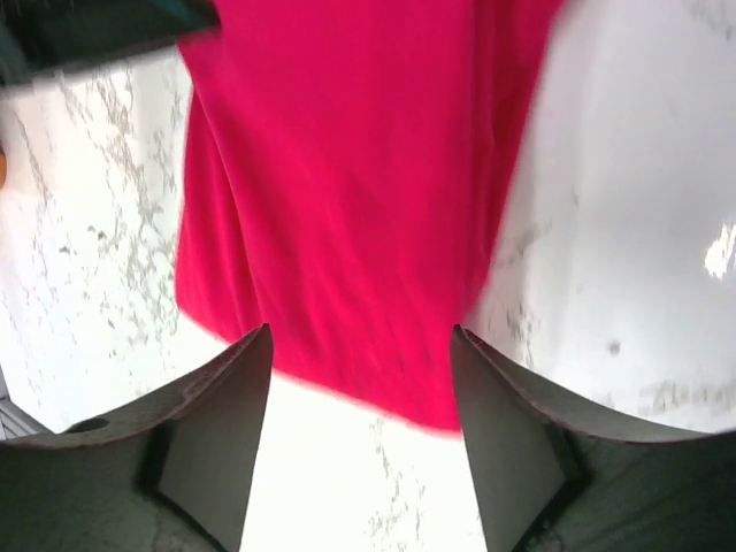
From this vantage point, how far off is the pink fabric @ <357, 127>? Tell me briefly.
It's about 19 centimetres away.

